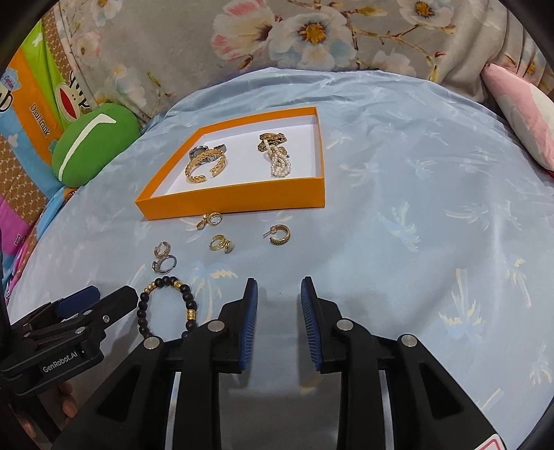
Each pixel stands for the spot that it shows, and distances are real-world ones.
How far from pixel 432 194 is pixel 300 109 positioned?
0.236 m

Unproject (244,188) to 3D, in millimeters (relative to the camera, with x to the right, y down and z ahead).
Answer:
(-28, -38, 178)

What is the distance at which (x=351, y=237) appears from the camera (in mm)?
156

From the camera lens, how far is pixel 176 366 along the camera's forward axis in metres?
0.061

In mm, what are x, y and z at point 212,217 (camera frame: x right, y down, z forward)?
(-64, -15, 204)

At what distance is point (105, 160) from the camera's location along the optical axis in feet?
1.556

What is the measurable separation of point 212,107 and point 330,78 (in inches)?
11.77

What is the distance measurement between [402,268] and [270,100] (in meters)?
0.438

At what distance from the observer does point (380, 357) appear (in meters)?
0.063

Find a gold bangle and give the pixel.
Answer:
[205, 166]

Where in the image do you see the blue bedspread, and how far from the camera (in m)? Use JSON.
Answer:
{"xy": [415, 207], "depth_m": 0.163}

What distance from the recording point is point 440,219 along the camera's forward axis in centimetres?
14.7

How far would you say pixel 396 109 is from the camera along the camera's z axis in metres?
0.307

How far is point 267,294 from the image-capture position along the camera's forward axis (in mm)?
139

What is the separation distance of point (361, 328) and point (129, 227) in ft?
0.901

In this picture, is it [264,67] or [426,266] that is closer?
[426,266]

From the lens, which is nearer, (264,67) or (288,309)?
(288,309)

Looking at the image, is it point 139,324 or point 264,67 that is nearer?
point 139,324

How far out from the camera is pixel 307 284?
110 mm
